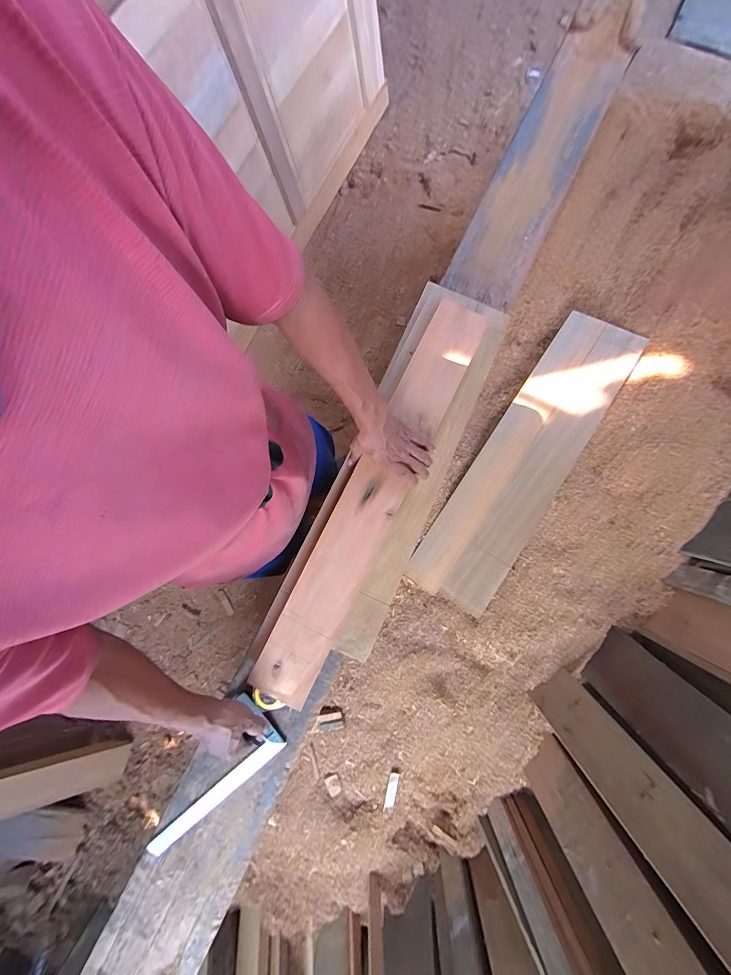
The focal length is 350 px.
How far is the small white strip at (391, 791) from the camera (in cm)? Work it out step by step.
Edge pixels: (395, 771), (387, 810)
Physical size ≈ 9.5 cm
Apparent size = √((395 - 387)² + (810 - 771)²) = 40 px
Distance = focal length · physical size / apparent size = 350 · 9.5 / 40 = 83.1 cm
